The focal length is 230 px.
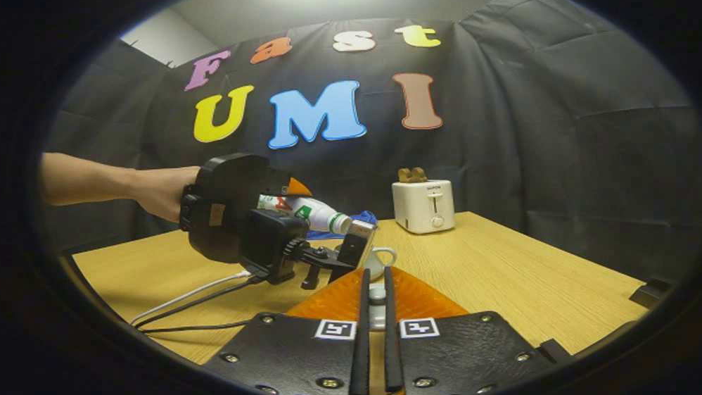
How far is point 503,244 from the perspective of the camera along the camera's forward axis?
0.361 meters

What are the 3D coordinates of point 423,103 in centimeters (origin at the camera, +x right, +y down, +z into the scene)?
(26.3, -38.9, 71.2)

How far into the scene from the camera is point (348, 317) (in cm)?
8.5

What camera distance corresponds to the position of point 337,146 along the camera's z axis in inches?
30.05

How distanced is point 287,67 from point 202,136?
20.46 inches

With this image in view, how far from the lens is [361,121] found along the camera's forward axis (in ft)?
2.449

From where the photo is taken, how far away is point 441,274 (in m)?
0.302

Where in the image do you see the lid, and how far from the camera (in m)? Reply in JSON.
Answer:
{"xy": [376, 295], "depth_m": 0.109}

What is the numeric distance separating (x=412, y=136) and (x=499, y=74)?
44.5 centimetres

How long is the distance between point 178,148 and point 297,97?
26.68 inches

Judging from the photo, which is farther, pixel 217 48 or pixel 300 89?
pixel 217 48

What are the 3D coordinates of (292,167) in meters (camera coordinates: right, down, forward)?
(-0.217, -0.124, 0.791)

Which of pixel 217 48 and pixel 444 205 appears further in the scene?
pixel 217 48

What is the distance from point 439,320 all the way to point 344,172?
72.0 centimetres

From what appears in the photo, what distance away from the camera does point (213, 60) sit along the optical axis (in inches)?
33.09

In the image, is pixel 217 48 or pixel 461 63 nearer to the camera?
pixel 461 63

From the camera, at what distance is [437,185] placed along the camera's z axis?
0.505m

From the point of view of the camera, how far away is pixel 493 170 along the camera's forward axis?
63.9 centimetres
